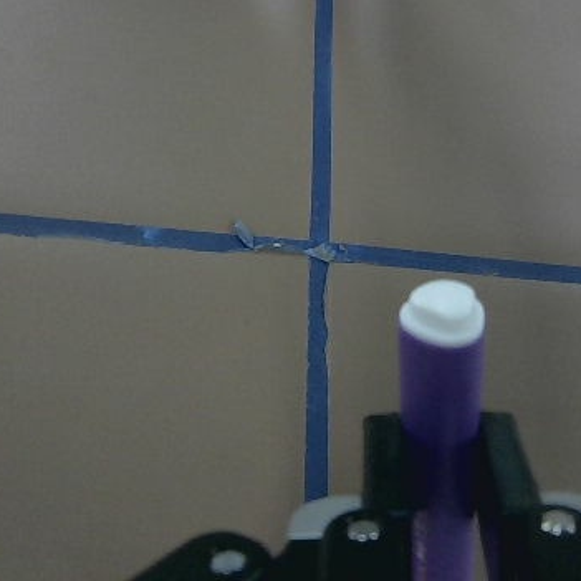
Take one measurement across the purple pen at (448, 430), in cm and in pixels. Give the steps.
True size ≈ 1.4 cm
Edge pixels: (404, 430), (477, 430)
Apparent size = 477 - 404 = 73 px
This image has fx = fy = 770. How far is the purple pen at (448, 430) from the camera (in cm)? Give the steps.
Distance from the camera = focal length × true size / apparent size = 770 × 1.4 / 73 = 14.8 cm
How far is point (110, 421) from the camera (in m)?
0.301
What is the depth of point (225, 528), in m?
0.298
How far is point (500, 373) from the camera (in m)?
0.361
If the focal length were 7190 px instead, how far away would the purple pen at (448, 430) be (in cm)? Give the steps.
Distance from the camera = focal length × true size / apparent size = 7190 × 1.4 / 73 = 137.9 cm
